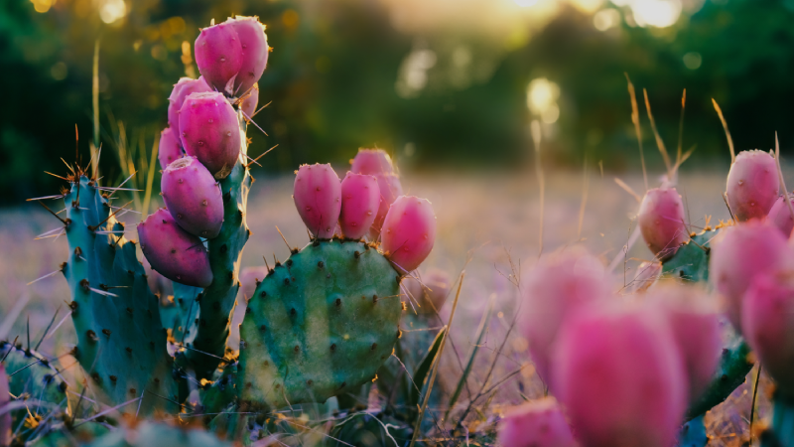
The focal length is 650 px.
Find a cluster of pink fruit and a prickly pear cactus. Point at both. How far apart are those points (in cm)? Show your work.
Cluster of pink fruit: pixel (203, 147), depth ≈ 44.1 cm
Prickly pear cactus: pixel (114, 306), depth ≈ 46.1 cm
Offset in the image plane ≈ 12.9 cm
Depth offset = 46.1 − 44.1 = 2.0 cm
Total distance = √(offset in the image plane² + depth offset²) = √(12.9² + 2.0²) = 13.1 cm
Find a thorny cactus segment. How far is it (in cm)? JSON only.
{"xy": [221, 269], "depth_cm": 47.9}
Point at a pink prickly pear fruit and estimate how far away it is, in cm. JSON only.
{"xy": [558, 299], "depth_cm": 27.5}
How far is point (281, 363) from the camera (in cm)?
46.2
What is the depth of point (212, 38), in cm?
45.9
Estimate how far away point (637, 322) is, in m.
0.239
